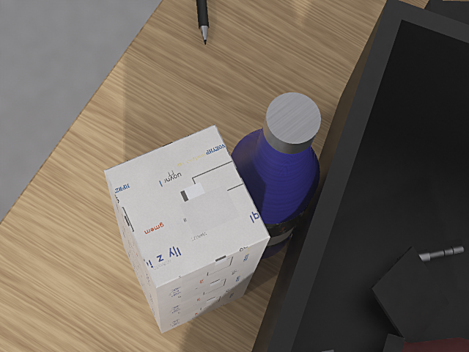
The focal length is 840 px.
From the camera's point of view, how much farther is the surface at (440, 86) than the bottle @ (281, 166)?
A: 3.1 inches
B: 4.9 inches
B
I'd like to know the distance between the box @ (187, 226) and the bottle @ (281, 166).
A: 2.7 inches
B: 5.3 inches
A
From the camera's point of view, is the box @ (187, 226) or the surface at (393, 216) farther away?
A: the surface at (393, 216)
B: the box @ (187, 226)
A
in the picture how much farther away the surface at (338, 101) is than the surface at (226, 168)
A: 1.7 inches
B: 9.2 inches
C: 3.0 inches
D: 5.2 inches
B
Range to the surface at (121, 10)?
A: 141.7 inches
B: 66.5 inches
B
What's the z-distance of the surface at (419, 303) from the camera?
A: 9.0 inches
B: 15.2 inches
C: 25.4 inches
C
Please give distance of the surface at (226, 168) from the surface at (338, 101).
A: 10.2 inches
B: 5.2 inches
A
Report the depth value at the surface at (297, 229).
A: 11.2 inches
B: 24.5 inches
B
